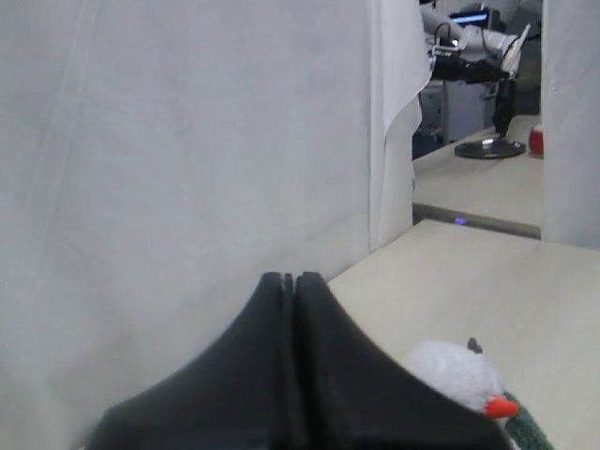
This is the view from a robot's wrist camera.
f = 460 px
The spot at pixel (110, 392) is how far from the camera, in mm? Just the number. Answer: 687
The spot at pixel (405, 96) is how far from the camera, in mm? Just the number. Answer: 1111
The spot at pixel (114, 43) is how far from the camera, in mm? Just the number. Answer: 624
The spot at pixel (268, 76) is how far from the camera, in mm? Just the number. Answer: 815
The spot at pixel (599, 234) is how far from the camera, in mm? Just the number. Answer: 1068
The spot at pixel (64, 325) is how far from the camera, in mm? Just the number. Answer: 624
